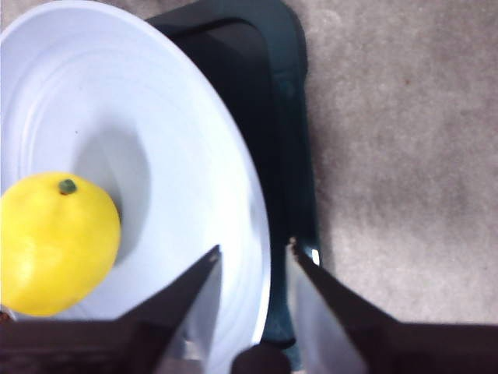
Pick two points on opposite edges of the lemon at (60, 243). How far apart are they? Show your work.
Actual size ≈ 6.1 cm
Opposite edges: (60, 171), (60, 311)
Size in pixels = 311 − 171 = 140 px
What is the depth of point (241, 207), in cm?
13.9
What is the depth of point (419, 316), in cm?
13.4
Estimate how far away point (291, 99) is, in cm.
13.0
